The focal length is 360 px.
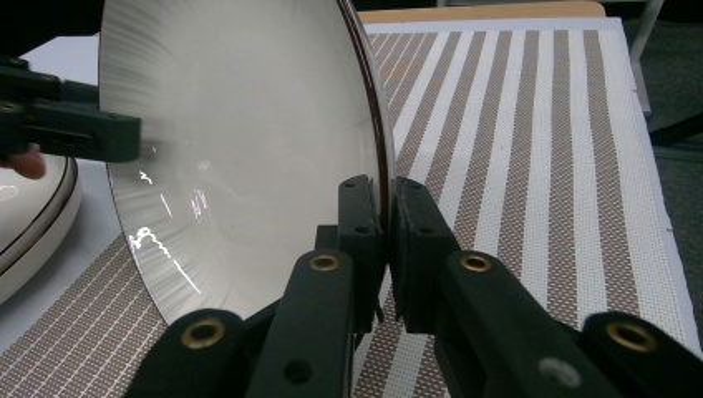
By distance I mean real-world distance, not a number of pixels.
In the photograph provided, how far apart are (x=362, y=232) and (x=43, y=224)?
215mm

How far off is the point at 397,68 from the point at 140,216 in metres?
0.234

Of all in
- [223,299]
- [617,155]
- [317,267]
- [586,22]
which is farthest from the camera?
[586,22]

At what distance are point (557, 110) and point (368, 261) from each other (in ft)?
0.736

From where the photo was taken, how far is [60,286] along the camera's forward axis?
214 millimetres

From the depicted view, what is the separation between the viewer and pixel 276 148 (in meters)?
0.151

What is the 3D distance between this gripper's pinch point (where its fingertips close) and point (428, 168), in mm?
121

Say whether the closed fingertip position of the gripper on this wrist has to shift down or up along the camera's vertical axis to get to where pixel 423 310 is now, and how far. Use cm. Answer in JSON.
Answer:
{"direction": "down", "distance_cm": 1.8}

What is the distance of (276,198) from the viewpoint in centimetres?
16.0

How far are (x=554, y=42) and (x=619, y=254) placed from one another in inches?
8.46

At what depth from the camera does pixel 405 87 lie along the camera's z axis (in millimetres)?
293

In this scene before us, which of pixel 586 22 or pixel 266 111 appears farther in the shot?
pixel 586 22

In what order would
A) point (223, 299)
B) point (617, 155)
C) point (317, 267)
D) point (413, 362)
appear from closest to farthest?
point (317, 267) < point (413, 362) < point (223, 299) < point (617, 155)

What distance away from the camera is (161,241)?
18.5cm

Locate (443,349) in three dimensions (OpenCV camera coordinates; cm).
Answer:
(1.9, 3.1, 7.4)

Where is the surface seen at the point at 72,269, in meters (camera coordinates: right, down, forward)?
(-0.172, 0.044, 0.221)

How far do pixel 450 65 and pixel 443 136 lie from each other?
9.6cm

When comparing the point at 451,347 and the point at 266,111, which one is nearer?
the point at 451,347

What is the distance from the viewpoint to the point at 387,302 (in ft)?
0.551

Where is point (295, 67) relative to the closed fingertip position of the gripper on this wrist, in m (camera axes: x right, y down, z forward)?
(-0.028, -0.052, 0.012)

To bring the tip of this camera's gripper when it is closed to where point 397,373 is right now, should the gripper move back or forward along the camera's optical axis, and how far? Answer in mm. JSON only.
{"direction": "forward", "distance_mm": 33}

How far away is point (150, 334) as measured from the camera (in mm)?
179

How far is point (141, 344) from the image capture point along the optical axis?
176mm

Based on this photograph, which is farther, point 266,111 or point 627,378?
point 266,111

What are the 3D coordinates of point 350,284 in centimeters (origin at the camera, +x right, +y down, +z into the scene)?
(0.0, 1.5, 6.5)

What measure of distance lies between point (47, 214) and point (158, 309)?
0.095 m

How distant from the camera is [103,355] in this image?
0.176 metres
